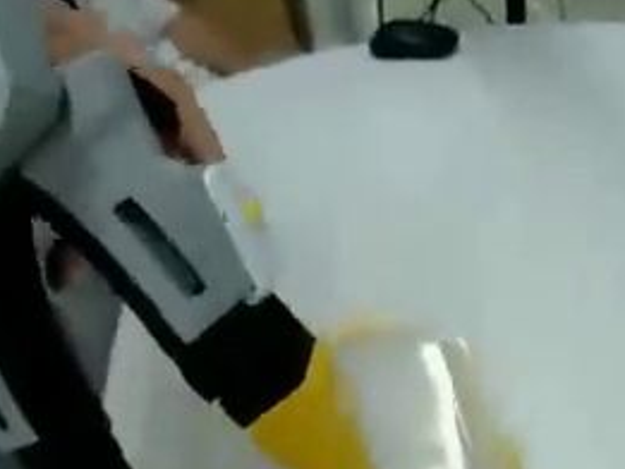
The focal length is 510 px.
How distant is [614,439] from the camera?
0.651 ft

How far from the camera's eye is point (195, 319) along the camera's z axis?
10.9 cm

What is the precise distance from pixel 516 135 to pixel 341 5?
2018 millimetres

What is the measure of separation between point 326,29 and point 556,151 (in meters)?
2.043

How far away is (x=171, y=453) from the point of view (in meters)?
0.265

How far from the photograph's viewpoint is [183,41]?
883mm

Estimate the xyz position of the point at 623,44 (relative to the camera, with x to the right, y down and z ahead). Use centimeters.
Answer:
(34.4, -24.9, 49.2)

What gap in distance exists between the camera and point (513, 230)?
31.3cm

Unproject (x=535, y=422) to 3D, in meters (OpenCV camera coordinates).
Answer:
(0.108, 0.090, 0.218)

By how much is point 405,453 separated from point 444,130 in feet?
0.913

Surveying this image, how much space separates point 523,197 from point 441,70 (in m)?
0.219

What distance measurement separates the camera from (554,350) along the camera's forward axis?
243mm

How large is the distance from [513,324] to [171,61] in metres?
0.785

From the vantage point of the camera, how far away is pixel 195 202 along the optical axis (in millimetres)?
106

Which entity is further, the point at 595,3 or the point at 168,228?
the point at 595,3

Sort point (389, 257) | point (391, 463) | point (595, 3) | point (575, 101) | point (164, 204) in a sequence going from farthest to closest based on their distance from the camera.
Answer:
point (595, 3)
point (575, 101)
point (389, 257)
point (391, 463)
point (164, 204)

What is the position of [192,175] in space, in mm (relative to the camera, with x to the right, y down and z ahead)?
(-25, -13, 106)

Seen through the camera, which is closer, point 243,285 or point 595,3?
point 243,285

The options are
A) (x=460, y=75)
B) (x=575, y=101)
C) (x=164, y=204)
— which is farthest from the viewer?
(x=460, y=75)

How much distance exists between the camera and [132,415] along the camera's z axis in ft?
0.960

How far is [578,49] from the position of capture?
494mm

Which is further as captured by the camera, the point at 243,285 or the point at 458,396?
the point at 458,396

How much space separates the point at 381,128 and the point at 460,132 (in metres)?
0.069
